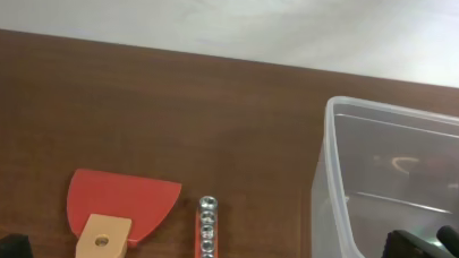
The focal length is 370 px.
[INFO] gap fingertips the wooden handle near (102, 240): 204 millimeters.
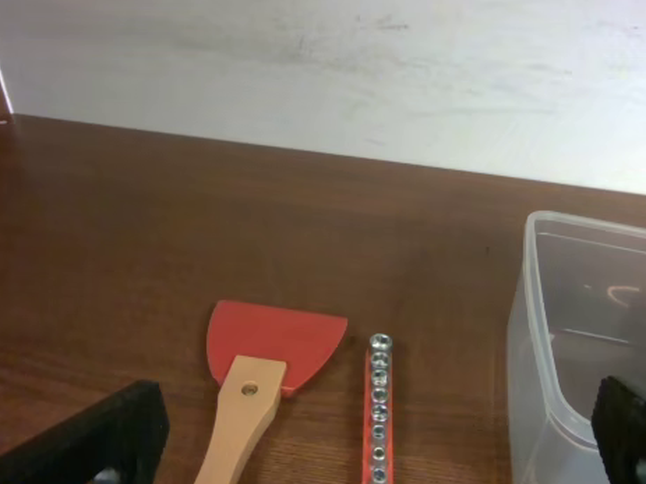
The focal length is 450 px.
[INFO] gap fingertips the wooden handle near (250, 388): 206 millimeters.
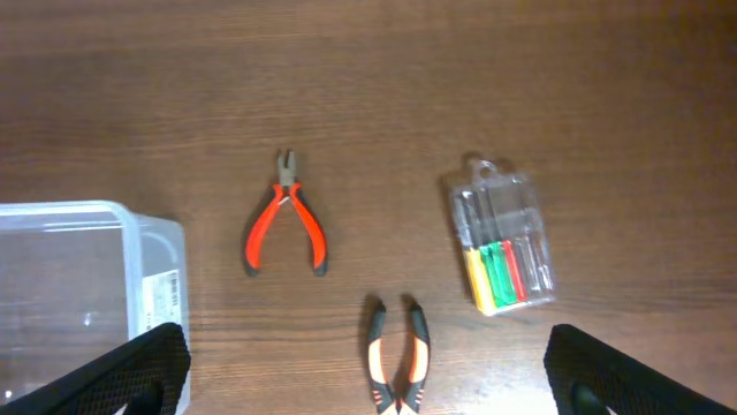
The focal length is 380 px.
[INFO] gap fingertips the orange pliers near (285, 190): 251 millimeters.
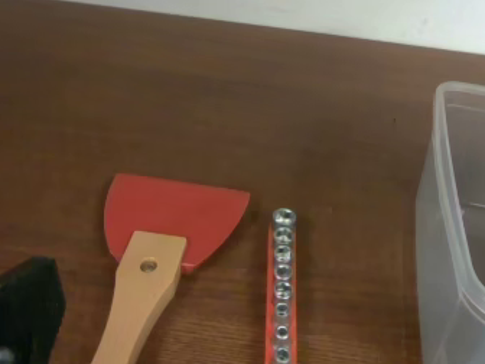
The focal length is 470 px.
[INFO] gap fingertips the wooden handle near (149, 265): 204 millimeters.
